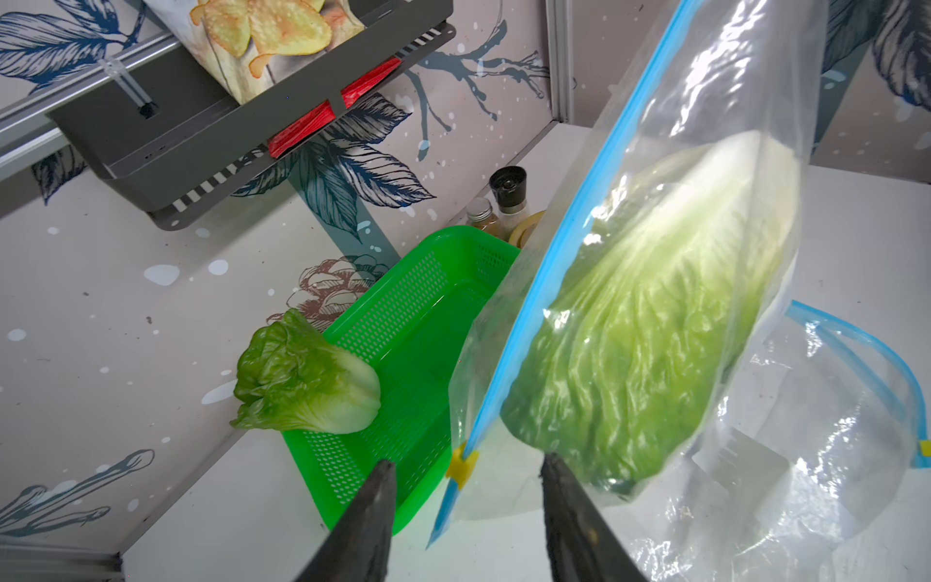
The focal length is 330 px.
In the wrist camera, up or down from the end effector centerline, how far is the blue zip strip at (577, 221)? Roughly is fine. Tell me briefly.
Roughly 6 centimeters up.
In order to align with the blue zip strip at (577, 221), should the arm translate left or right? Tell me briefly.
Easy: right.
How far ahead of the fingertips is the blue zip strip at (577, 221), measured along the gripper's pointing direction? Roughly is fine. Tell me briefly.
4 centimeters ahead.
